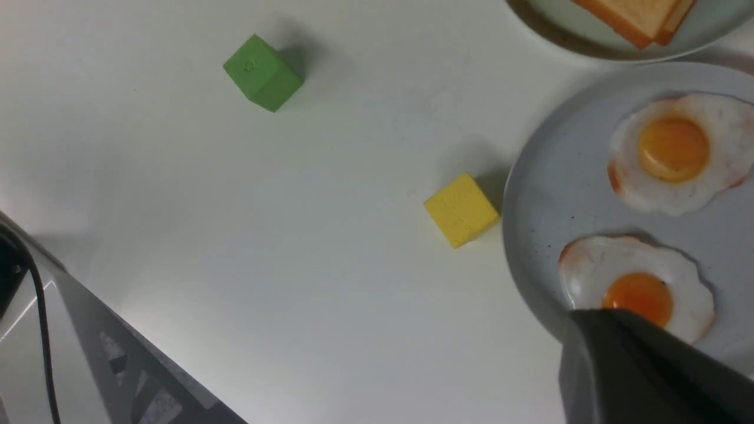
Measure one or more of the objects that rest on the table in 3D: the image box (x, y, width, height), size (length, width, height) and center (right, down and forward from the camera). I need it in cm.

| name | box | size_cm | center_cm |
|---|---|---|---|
| green cube | [223, 35, 80, 77] | [3.7, 3.5, 4.5] | [-8.1, -10.1, 40.7] |

